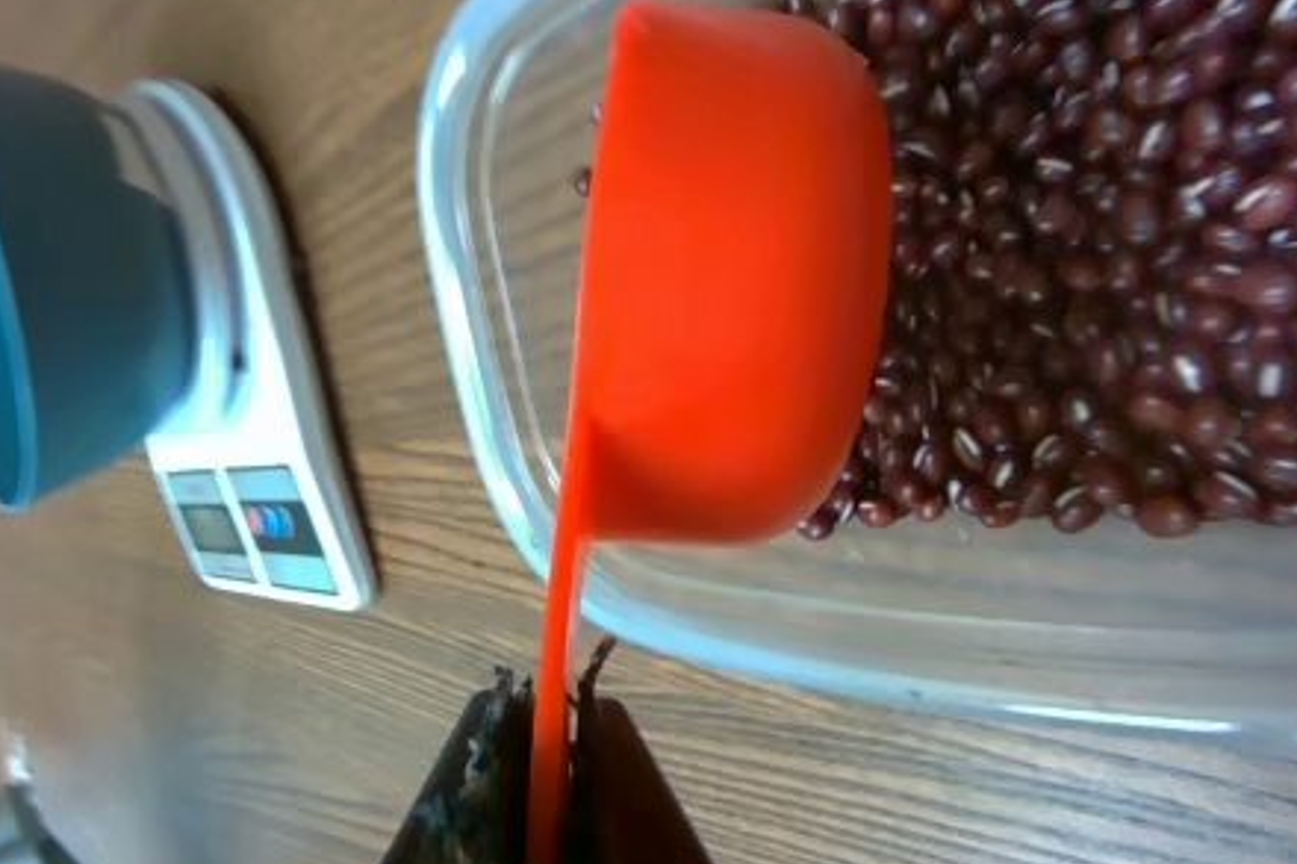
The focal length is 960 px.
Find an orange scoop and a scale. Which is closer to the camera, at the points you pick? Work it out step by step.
Orange scoop: at (735, 266), depth ≈ 8.5 cm
Scale: at (243, 455), depth ≈ 38.4 cm
Depths: 8.5 < 38.4
Closer: orange scoop
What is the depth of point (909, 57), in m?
0.15
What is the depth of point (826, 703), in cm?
22.8
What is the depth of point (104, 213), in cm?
30.9
